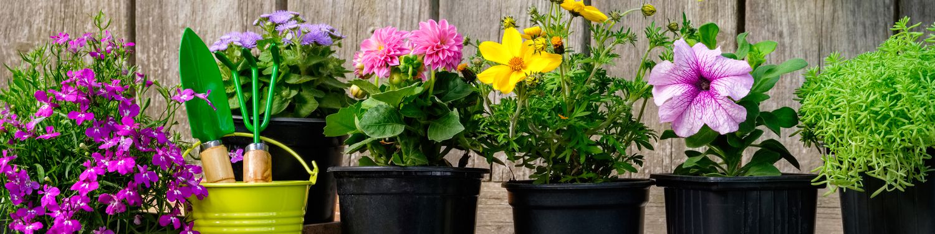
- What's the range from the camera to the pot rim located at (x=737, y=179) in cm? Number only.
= 83
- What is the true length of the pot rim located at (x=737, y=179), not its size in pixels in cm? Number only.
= 13
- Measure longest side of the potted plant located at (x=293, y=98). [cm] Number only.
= 19
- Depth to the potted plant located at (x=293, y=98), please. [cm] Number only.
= 97
